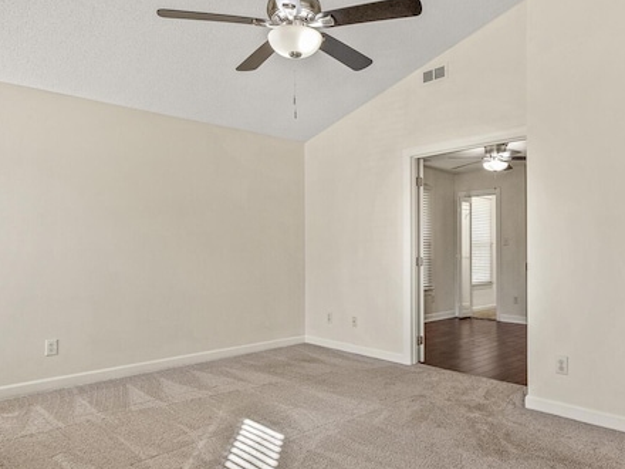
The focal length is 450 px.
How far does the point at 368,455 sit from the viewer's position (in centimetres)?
257

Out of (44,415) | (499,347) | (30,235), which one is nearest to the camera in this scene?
(44,415)

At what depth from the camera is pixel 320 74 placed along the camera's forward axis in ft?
14.6

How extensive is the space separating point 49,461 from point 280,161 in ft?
12.9

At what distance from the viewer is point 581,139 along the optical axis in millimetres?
3054

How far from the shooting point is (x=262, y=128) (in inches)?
214

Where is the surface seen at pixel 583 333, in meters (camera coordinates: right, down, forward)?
(1.90, 0.69, 2.98)

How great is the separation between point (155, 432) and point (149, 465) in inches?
19.1

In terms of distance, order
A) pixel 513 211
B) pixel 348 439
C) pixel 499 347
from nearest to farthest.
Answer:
pixel 348 439 < pixel 499 347 < pixel 513 211

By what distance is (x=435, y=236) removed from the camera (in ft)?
25.0

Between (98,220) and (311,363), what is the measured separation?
2488 mm

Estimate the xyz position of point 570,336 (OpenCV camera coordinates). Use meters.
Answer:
(1.85, 0.73, 3.05)

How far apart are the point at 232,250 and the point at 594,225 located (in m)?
3.66

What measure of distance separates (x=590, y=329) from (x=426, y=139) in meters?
2.37

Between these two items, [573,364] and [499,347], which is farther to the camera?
[499,347]

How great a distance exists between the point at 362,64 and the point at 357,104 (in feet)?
6.75

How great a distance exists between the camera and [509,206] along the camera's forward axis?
743cm

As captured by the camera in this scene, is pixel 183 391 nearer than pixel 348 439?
No

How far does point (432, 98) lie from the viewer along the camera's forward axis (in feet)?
14.7

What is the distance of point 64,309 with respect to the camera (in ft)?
13.8

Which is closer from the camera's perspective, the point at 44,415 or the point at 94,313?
the point at 44,415

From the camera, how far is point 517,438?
2688mm

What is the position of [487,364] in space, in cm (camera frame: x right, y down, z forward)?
(186, 137, 455)
